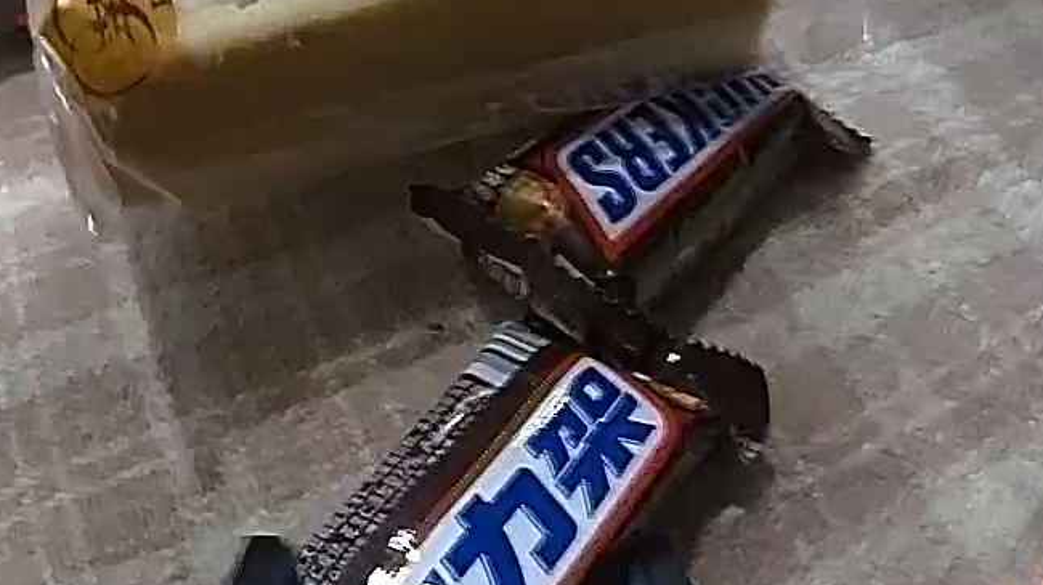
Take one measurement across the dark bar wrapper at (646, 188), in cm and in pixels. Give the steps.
Physical size ≈ 2.6 cm
Opposite edges: (614, 109), (682, 274)
Size in pixels = sqrt((682 - 614)^2 + (274 - 109)^2) = 178 px
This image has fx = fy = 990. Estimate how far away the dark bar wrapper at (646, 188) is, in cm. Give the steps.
Depth = focal length * physical size / size in pixels = 990 * 2.6 / 178 = 14.5 cm
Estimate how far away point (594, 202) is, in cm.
13.1
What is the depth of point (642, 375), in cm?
12.1
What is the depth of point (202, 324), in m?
0.145
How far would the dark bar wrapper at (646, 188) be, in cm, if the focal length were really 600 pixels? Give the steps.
Depth = focal length * physical size / size in pixels = 600 * 2.6 / 178 = 8.8 cm
